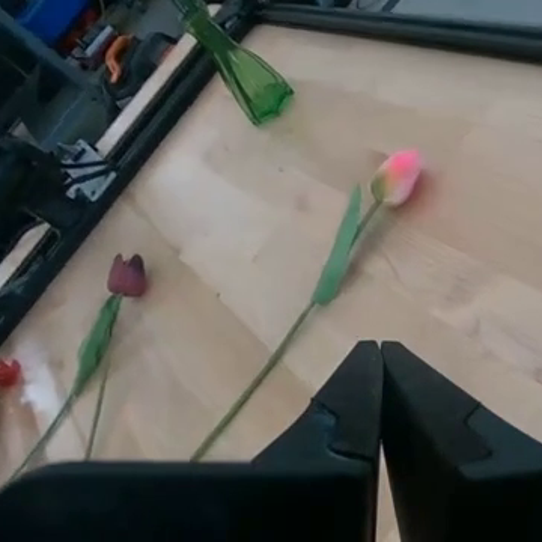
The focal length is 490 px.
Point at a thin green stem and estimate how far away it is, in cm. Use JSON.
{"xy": [216, 434], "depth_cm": 37.9}
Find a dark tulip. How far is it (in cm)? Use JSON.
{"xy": [128, 273], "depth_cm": 50.8}
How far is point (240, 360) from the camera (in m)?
0.401
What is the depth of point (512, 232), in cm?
32.2
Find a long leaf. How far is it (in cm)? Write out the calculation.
Pixel: (339, 258)
Edge pixels: (321, 305), (361, 199)
Span in the image = sqrt((361 - 321)**2 + (305 - 199)**2) = 113 px
Actual span ~ 9.6 cm
Distance from the camera = focal length * actual span / span in the image = 490 * 9.6 / 113 = 41.6 cm
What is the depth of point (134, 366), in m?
0.471
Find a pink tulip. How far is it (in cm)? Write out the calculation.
Pixel: (399, 172)
Edge pixels: (384, 202), (410, 149)
Span in the image = sqrt((410 - 384)**2 + (202 - 149)**2) = 59 px
Actual span ~ 4.4 cm
Distance from the camera = focal length * actual span / span in the image = 490 * 4.4 / 59 = 36.5 cm
